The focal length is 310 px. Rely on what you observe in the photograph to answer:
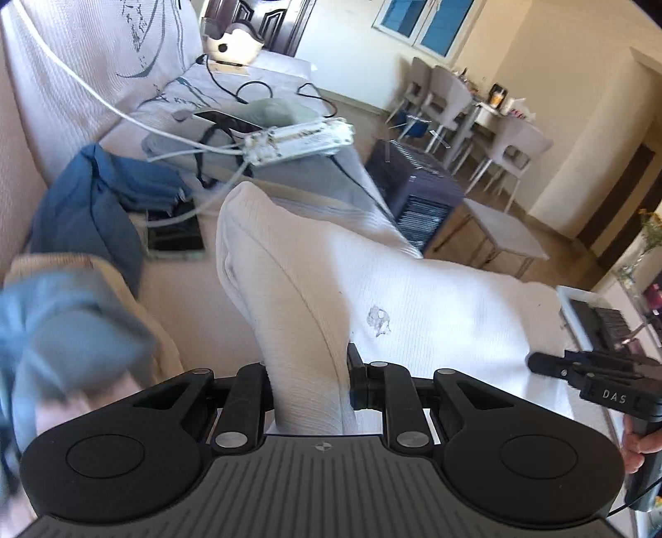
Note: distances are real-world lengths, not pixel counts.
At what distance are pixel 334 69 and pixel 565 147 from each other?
2458 millimetres

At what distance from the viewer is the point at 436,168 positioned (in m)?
0.87

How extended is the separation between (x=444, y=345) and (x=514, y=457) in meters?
0.16

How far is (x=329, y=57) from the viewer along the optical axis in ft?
8.54

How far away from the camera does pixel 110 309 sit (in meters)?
0.18

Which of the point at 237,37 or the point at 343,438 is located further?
the point at 237,37

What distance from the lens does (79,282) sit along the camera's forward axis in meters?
0.18

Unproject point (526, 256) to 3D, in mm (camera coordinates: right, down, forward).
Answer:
(887, -101, 1120)

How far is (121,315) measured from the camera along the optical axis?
191mm

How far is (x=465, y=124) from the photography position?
2.10 m

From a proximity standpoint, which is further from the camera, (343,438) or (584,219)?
(584,219)

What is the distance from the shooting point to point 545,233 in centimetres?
263.5

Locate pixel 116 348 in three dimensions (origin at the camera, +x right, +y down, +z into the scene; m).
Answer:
(-0.143, 0.048, 0.181)

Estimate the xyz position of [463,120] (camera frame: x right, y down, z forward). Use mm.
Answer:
(1186, -1319, 2140)

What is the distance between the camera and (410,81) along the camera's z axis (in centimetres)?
255.6

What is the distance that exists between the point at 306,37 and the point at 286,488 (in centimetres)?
340.8

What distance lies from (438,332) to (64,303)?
0.27 meters

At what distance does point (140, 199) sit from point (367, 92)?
3300 millimetres

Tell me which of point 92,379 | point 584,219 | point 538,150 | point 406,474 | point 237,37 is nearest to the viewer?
point 406,474

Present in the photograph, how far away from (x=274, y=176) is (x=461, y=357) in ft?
1.24

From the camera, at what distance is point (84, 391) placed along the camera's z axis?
0.495ft

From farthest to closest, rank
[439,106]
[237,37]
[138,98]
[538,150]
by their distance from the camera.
[439,106], [538,150], [237,37], [138,98]

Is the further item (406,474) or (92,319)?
(92,319)
